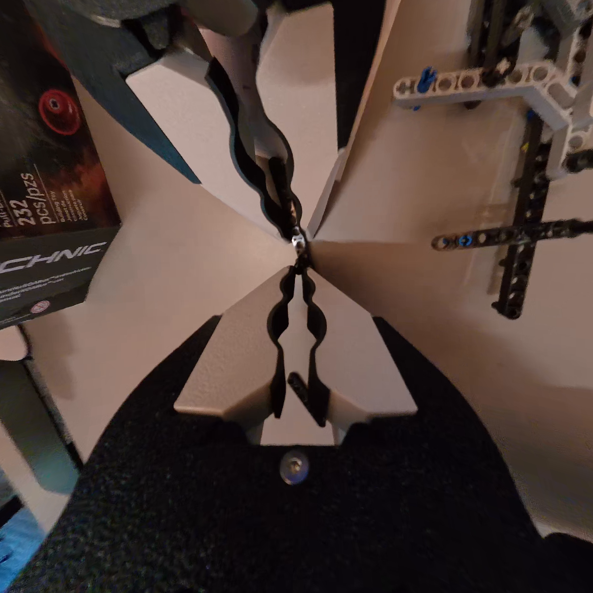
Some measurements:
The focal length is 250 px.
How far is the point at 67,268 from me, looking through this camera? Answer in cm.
17.4
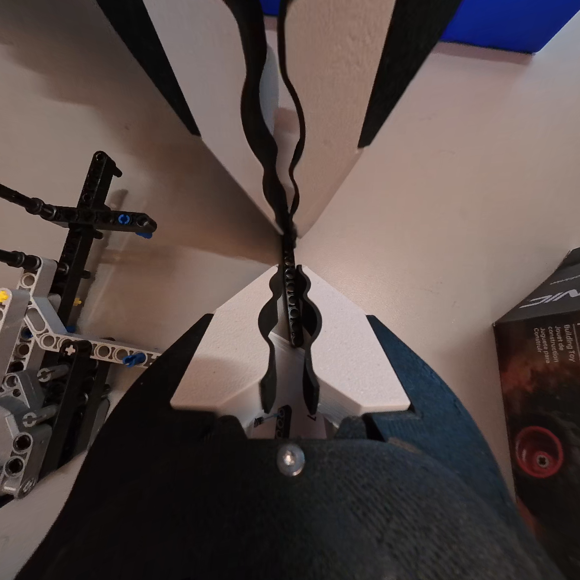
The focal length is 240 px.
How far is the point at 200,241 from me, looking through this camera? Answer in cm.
15.7
